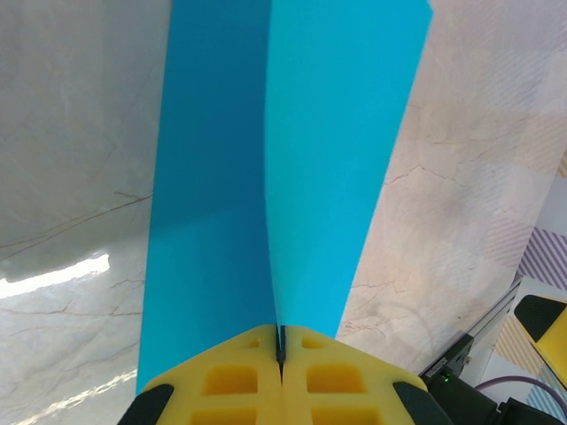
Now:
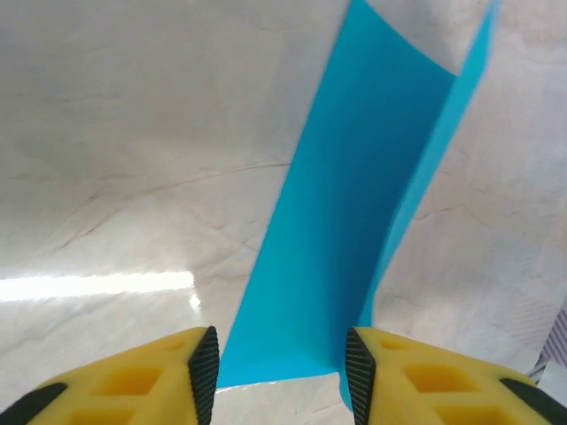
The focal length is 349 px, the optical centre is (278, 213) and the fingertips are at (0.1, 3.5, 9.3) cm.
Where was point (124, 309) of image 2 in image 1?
out of view
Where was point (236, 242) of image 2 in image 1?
[99, 316]
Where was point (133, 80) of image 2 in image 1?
out of view
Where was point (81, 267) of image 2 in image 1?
out of view
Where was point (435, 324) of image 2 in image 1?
[403, 294]
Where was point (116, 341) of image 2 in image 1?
out of view
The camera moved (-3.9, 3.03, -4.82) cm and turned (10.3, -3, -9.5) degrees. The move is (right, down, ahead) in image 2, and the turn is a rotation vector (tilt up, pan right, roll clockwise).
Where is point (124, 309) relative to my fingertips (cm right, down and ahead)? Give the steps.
Same point in image 1: out of view, so can't triangulate
Estimated depth ≈ 13.5 cm
Right of the camera = (x - centre x) · depth / focal length = (124 - 278) · 13.5 / 349 = -6.0 cm
Down from the camera = (y - centre y) · depth / focal length = (309 - 213) · 13.5 / 349 = 3.7 cm
From the fingertips = (right, down, depth) - fingertips = (-6.0, 3.7, 13.5) - (0.1, 3.5, 9.3) = (-6.1, 0.2, 4.2) cm
Between the fingers? no
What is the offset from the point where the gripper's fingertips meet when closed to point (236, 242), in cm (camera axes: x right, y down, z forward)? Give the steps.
Same point in image 1: (99, 316)
Lens distortion: small
Without the rotation = (99, 316) rotated by (-10.3, 3, 9.5) degrees = (91, 353)
Shift in x = 91 - 236 = -145 px
Pixels from centre = 91 - 278 = -187 px
Depth = (focal length · move right - pixels from centre · move ahead) / shift = (349 · (-3.9) - (-187) · (-4.82)) / (-145) = (-1361.1 - 901.34) / (-145) = -2262.44 / (-145) = 15.6 cm
Right of the camera = (x - centre x) · depth / focal length = (236 - 278) · 15.6 / 349 = -1.9 cm
Down from the camera = (y - centre y) · depth / focal length = (242 - 213) · 15.6 / 349 = 1.3 cm
From the fingertips = (right, down, depth) - fingertips = (-1.9, 1.3, 15.6) - (0.1, 3.5, 9.3) = (-2.0, -2.2, 6.3) cm
Between the fingers? no
